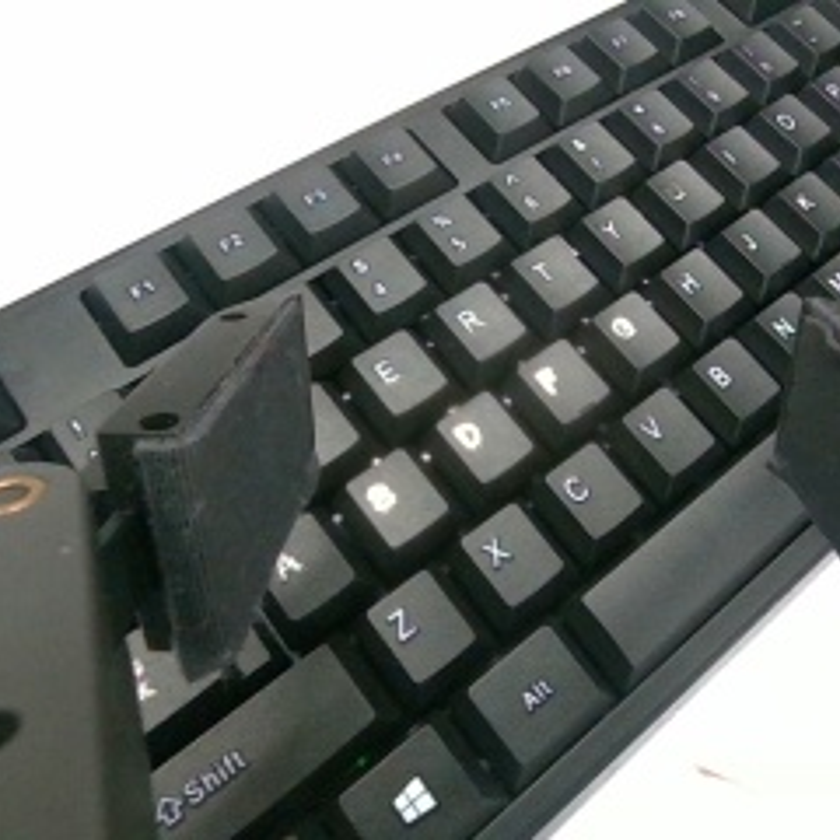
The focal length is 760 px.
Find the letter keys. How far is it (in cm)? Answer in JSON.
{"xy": [554, 379], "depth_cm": 14.0}
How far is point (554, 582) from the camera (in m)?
0.127
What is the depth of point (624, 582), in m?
0.128
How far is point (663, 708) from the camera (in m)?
0.125
